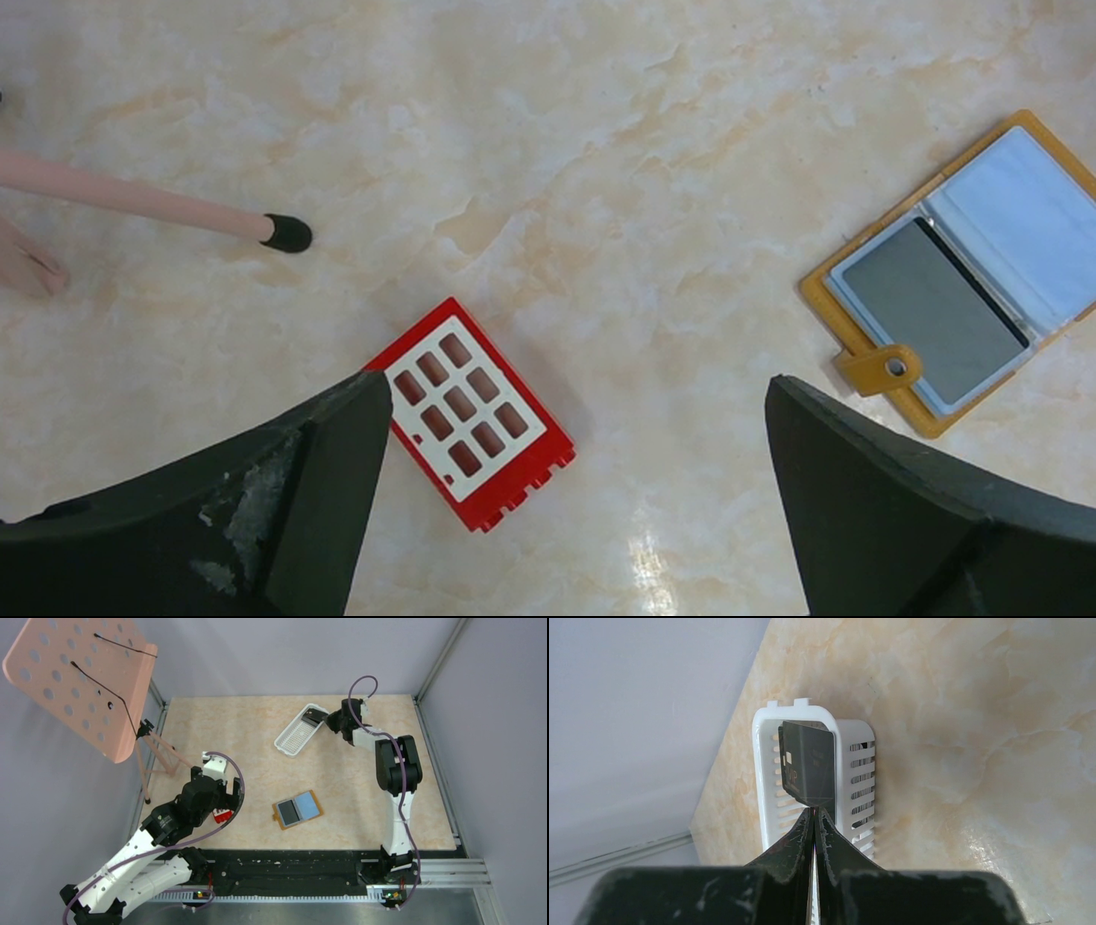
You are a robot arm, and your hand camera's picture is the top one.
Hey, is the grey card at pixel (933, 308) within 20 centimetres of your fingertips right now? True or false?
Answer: false
